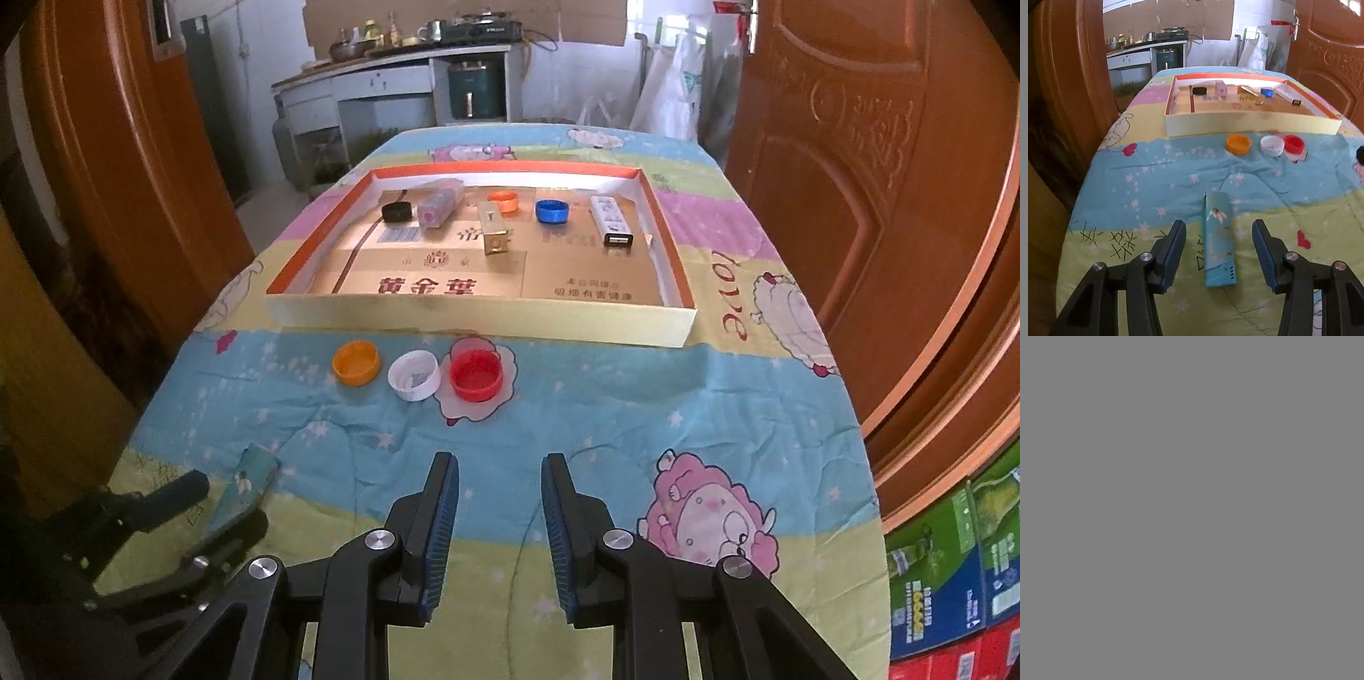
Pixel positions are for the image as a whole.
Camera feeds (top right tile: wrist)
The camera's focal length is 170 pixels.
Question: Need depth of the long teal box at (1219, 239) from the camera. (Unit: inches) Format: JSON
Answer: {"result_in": 4.7}

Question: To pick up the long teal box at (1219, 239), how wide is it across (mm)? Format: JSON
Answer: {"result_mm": 22}

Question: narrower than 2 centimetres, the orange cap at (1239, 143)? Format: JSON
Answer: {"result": false}

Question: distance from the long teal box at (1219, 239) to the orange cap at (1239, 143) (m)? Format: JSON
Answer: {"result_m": 0.125}

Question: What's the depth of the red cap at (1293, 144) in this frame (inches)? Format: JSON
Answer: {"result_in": 8.5}

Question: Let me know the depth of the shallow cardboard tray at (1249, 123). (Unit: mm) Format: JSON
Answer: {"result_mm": 222}

